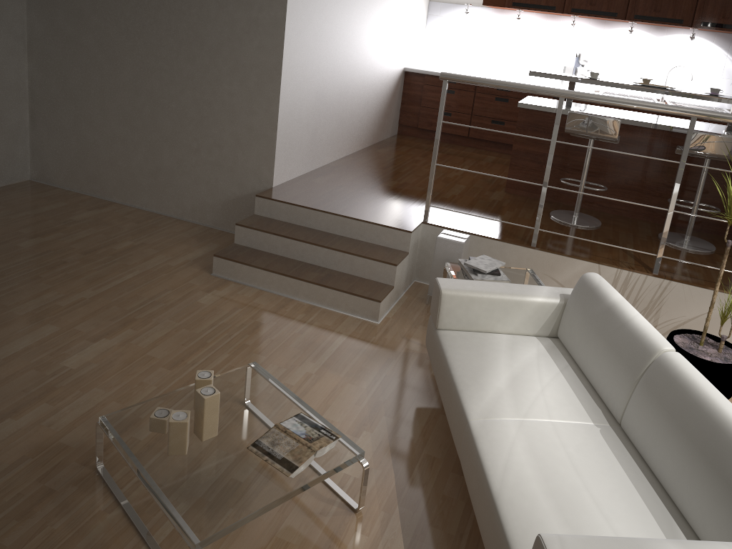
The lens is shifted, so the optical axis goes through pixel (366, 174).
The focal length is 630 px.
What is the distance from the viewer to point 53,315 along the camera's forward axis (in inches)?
138

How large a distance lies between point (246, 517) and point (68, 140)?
436 cm

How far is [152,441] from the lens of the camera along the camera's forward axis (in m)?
2.26

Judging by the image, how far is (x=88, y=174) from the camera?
5.46 metres

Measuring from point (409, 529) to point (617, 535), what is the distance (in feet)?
2.54

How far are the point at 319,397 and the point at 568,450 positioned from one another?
125cm

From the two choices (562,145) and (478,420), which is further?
(562,145)

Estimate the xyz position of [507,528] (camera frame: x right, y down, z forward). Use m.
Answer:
(0.43, 1.07, 1.89)

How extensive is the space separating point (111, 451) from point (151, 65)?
323 cm

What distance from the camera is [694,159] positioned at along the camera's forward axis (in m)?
4.85

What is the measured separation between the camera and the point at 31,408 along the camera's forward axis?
2.73 m

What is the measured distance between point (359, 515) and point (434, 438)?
23.3 inches

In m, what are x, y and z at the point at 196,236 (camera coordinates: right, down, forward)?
(-1.32, 0.49, 4.85)

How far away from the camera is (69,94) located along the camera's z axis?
5.36 m

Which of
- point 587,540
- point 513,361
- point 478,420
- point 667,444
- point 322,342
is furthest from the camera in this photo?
point 322,342

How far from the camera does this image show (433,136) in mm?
7374

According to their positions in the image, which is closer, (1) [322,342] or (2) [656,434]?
(2) [656,434]

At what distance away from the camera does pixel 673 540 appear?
166cm

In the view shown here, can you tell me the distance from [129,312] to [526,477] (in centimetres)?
246

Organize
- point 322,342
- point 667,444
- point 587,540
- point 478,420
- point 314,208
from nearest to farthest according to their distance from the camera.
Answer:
point 587,540 → point 667,444 → point 478,420 → point 322,342 → point 314,208

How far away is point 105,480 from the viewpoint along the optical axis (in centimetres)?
237

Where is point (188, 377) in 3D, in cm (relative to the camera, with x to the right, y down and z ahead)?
(-87, 100, 308)

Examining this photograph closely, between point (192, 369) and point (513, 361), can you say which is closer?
point (513, 361)
